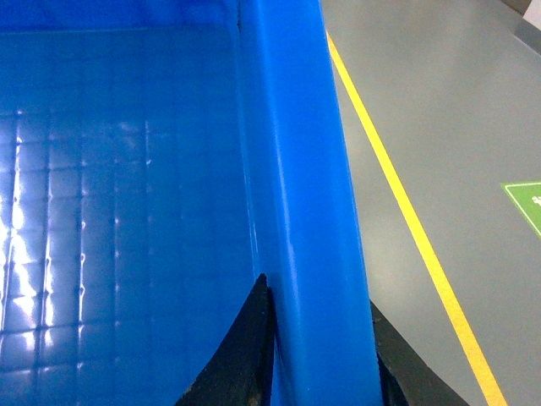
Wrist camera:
Q1. What distance separates point (190, 363) from the camera? Tell me briefly.
A1. 20.1 cm, roughly.

Q2. Tell me the distance from the viewpoint to point (176, 16). Answer in a sentence.
A2. The camera is 24.3 cm from point (176, 16).

Q3. how far away is point (73, 183) from the camera in this shot
Answer in a sentence.
A3. I'd say 22.4 cm.

Q4. Taking depth into account, what's the distance between point (73, 156) and point (310, 218)? Tell me briefly.
A4. Best guess: 21.9 cm.

Q5. Point (400, 377) further away than point (73, 156)? Yes or no?
A5. No.

Q6. Distance between point (176, 16) and point (400, 377) please
Tell me briefly.
A6. roughly 26.7 cm

Q7. distance camera point (310, 218)
Answer in a sentence.
A7. It's roughly 6.7 cm from the lens.

Q8. Tell me the distance between the camera and point (343, 154). Tell me briefly.
A8. About 6.9 cm from the camera.

